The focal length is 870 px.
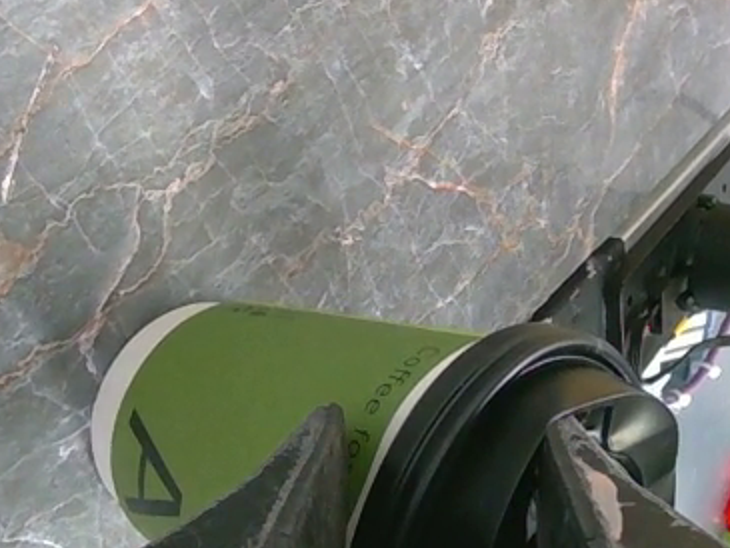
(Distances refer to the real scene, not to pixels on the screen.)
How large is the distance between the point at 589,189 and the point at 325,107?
0.183 m

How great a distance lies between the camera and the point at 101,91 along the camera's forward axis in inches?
7.99

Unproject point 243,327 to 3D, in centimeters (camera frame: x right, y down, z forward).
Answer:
(-2.7, 1.2, 19.5)

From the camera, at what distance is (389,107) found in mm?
280

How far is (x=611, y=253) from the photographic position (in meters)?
0.423

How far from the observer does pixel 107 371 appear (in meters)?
0.215

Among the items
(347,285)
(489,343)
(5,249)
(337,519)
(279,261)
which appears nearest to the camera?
(337,519)

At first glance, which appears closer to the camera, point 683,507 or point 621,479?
point 621,479

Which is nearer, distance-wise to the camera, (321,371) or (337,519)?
(337,519)

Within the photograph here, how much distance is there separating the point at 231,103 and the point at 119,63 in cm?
3.4

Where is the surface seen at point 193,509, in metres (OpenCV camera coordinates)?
(-0.033, 0.046, 0.171)

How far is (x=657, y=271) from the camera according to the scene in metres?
0.450

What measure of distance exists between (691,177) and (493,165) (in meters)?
0.216

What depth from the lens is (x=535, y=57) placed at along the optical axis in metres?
0.343

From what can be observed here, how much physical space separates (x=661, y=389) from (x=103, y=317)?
389mm

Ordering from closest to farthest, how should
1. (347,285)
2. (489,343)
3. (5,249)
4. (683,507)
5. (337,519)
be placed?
(337,519)
(489,343)
(5,249)
(347,285)
(683,507)

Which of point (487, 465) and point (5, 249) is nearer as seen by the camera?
point (487, 465)

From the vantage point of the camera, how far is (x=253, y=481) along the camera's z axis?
0.108 m

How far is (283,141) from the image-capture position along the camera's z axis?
0.247 metres

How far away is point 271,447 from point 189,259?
81 mm

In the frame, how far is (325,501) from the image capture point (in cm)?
11.0

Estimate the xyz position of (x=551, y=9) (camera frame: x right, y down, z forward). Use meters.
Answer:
(0.075, -0.106, 0.345)

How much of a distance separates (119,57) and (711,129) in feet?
1.358
